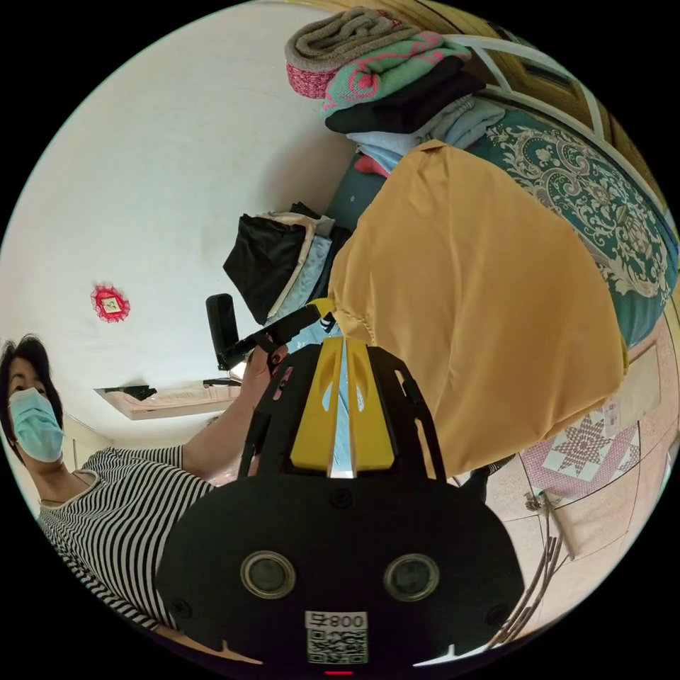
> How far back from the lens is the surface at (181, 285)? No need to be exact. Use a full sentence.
The surface at (181, 285) appears at a camera distance of 102cm.
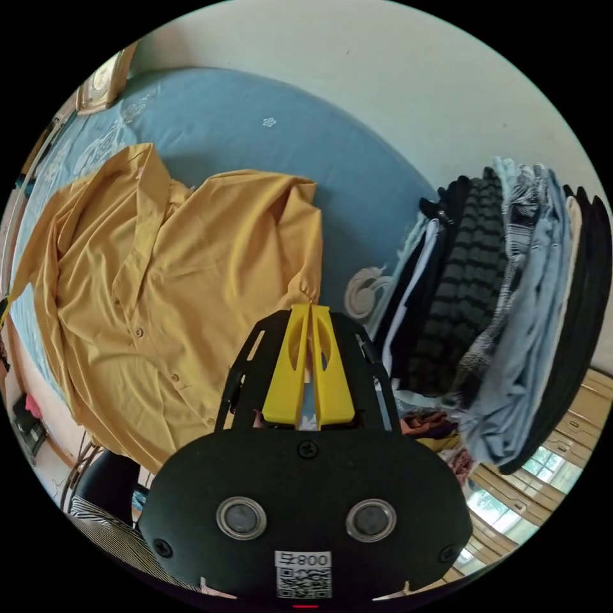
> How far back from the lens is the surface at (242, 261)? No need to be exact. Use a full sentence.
The surface at (242, 261) appears at a camera distance of 26cm.
